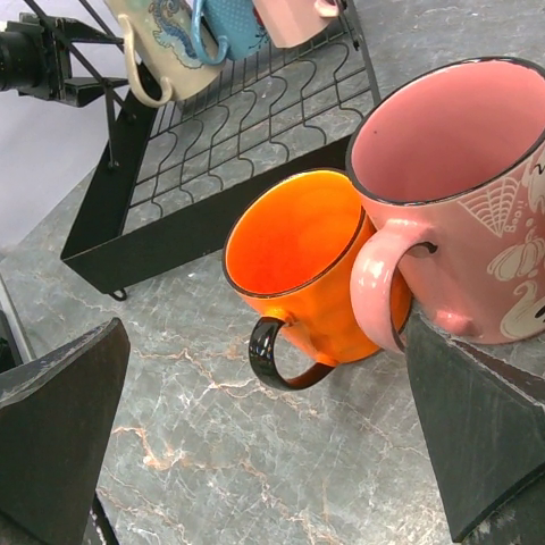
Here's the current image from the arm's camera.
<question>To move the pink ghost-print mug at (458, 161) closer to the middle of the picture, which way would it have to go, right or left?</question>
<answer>left</answer>
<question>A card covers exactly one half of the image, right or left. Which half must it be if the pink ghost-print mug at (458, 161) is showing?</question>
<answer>left</answer>
